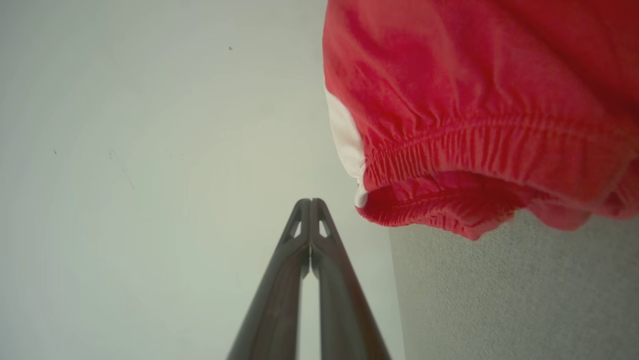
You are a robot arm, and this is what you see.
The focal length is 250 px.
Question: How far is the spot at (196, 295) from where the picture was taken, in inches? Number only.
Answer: 24.5

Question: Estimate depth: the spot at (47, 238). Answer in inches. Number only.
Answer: 20.3

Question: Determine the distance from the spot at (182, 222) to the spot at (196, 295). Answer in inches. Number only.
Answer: 8.5

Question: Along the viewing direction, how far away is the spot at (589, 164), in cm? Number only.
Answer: 9.3

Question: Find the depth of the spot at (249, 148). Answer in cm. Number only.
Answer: 50.3

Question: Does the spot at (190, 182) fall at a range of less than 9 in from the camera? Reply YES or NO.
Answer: NO.

